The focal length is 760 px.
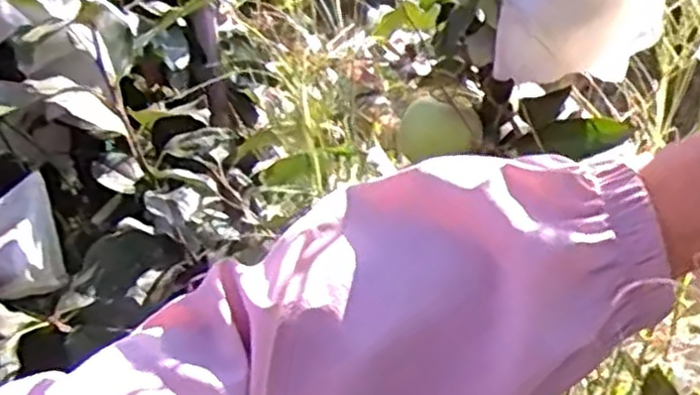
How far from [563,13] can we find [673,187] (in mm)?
224

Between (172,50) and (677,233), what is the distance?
2.226ft

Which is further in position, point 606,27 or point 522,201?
point 606,27

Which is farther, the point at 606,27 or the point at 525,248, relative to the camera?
the point at 606,27

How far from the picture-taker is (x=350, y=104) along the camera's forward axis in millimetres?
1045

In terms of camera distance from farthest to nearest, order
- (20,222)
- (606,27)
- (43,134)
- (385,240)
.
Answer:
(43,134) → (20,222) → (606,27) → (385,240)

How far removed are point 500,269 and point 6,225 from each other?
2.054ft

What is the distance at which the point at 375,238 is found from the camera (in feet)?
0.978

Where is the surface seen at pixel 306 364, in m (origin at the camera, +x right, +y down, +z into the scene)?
(-0.016, 0.062, 0.283)

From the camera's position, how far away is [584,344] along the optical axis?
10.85 inches

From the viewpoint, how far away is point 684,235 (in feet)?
0.946

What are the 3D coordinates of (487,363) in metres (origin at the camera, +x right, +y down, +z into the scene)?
(0.051, 0.061, 0.279)

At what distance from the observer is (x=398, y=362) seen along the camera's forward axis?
0.282 meters

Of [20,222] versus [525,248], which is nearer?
[525,248]

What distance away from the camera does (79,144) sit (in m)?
1.114

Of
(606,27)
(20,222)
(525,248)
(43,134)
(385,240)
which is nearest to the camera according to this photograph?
(525,248)

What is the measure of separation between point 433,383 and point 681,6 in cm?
37.2

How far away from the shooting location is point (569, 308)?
0.271 m

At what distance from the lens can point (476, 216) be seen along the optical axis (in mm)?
276

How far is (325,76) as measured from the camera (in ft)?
3.323

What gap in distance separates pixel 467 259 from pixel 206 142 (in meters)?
0.490

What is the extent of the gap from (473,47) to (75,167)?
800 mm

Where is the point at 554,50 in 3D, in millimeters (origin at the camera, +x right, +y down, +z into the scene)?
(134, -96, 499)
